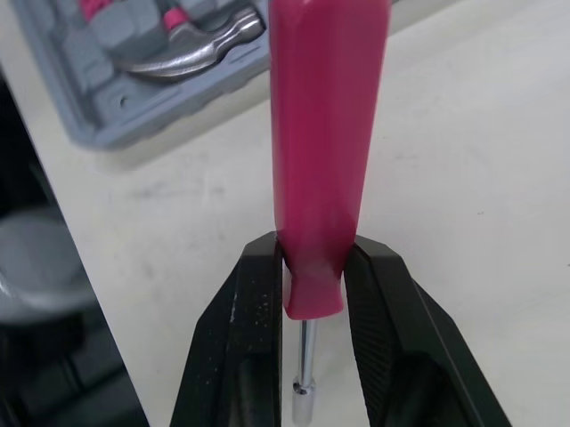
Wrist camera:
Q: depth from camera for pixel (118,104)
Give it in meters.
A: It's about 0.18 m away.
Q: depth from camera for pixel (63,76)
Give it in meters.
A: It's about 0.18 m away.
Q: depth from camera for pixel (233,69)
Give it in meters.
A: It's about 0.16 m away.
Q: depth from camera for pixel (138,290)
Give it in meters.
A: It's about 0.19 m away.
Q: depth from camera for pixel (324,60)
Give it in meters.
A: It's about 0.06 m away.
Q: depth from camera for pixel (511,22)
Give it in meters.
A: It's about 0.16 m away.
